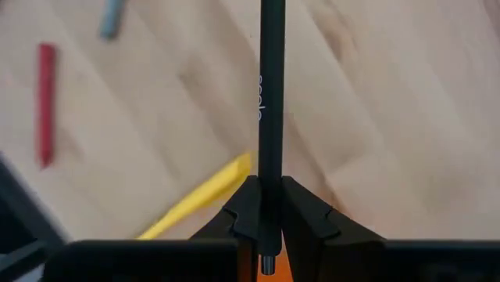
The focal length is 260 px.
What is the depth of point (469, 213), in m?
0.168
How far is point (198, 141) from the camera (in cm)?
17.5
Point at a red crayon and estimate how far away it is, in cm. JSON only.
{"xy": [45, 102], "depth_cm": 17.8}
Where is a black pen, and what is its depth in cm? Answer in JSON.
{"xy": [272, 93], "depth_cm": 9.1}
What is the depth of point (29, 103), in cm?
18.0
